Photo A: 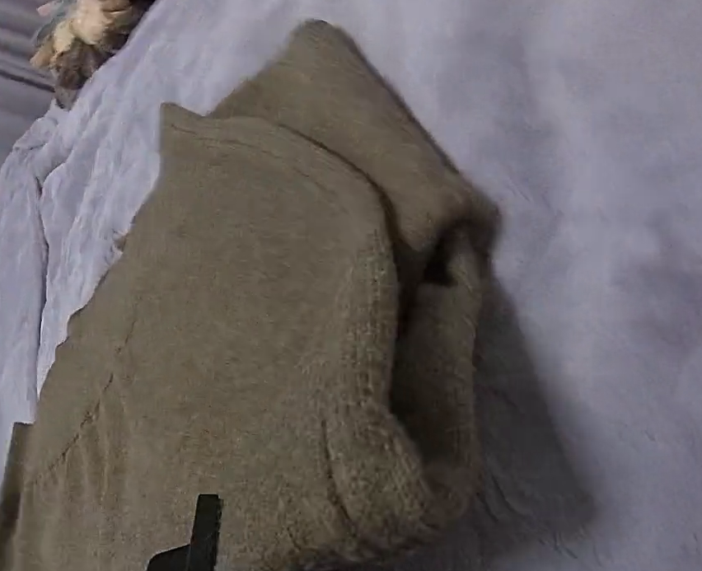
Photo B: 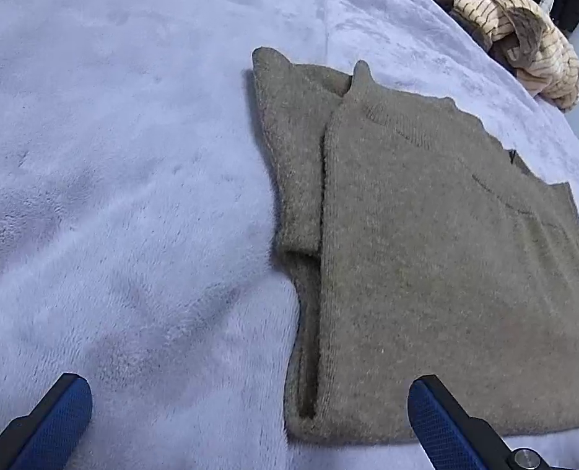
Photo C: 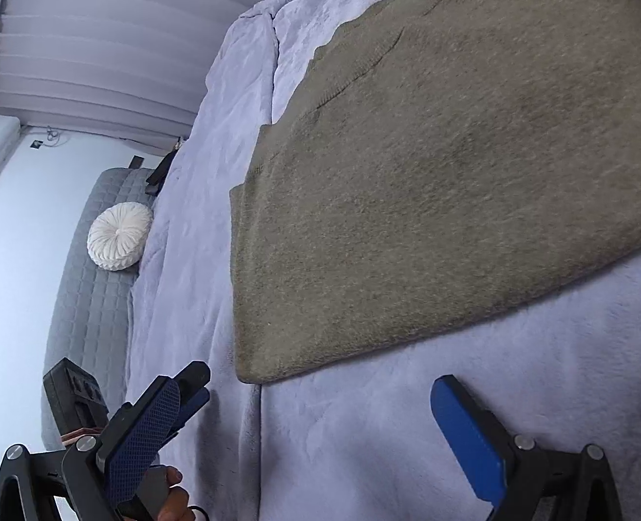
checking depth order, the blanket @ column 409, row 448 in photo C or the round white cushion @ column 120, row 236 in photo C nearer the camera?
blanket
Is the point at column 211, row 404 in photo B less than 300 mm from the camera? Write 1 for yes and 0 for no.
1
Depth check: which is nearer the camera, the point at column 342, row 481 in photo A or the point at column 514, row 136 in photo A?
point at column 342, row 481 in photo A
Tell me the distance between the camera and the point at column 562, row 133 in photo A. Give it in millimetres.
111
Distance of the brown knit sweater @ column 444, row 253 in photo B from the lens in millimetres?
227
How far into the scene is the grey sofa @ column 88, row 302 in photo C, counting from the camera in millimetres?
1078
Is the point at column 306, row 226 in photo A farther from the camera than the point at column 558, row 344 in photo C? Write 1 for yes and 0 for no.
1
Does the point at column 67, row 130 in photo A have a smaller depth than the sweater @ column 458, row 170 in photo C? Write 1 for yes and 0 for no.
0
